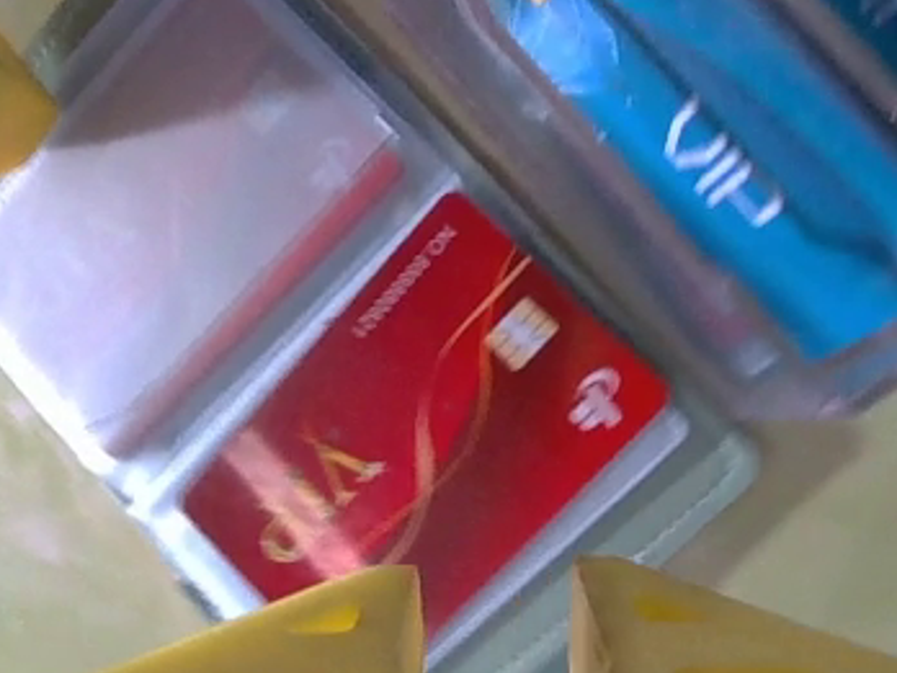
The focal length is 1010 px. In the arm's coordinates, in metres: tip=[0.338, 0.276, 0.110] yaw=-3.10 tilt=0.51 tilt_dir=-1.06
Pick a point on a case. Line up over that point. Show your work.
Case: at (277, 310)
Going straight down, the gripper lands at: (611, 431)
Offset right in the image ~ -0.062 m
Offset up in the image ~ 0.021 m
Image right, in the arm's axes = (cos(yaw), sin(yaw)) = (cos(-3.10), sin(-3.10)) = (-0.999, -0.042)
Image up, in the arm's axes = (-sin(yaw), cos(yaw)) = (0.042, -0.999)
Move = offset right * image right + offset up * image up = -0.062 * (-0.999, -0.042) + 0.021 * (0.042, -0.999) = (0.063, -0.018) m
New position = tip + move = (0.338, 0.276) + (0.063, -0.018) = (0.401, 0.258) m
Distance to move = sqrt(0.063**2 + (-0.018)**2) = 0.066 m
Already lined up (within 0.02 m)? 0.066 >= 0.02, so no
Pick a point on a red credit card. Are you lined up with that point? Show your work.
Red credit card: at (465, 395)
Going straight down, the gripper lands at: (611, 431)
Offset right in the image ~ -0.026 m
Offset up in the image ~ 0.005 m
Image right, in the arm's axes = (cos(yaw), sin(yaw)) = (cos(-3.10), sin(-3.10)) = (-0.999, -0.042)
Image up, in the arm's axes = (-sin(yaw), cos(yaw)) = (0.042, -0.999)
Move = offset right * image right + offset up * image up = -0.026 * (-0.999, -0.042) + 0.005 * (0.042, -0.999) = (0.026, -0.004) m
New position = tip + move = (0.338, 0.276) + (0.026, -0.004) = (0.364, 0.272) m
Distance to move = sqrt(0.026**2 + (-0.004)**2) = 0.026 m
Lined up (within 0.02 m)? 0.026 >= 0.02, so no
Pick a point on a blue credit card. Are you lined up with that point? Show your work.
Blue credit card: at (689, 78)
Going straight down, the gripper lands at: (611, 431)
Offset right in the image ~ 0.016 m
Offset up in the image ~ 0.056 m
Image right, in the arm's axes = (cos(yaw), sin(yaw)) = (cos(-3.10), sin(-3.10)) = (-0.999, -0.042)
Image up, in the arm's axes = (-sin(yaw), cos(yaw)) = (0.042, -0.999)
Move = offset right * image right + offset up * image up = 0.016 * (-0.999, -0.042) + 0.056 * (0.042, -0.999) = (-0.014, -0.057) m
New position = tip + move = (0.338, 0.276) + (-0.014, -0.057) = (0.324, 0.219) m
Distance to move = sqrt((-0.014)**2 + (-0.057)**2) = 0.059 m
Lined up (within 0.02 m)? 0.059 >= 0.02, so no
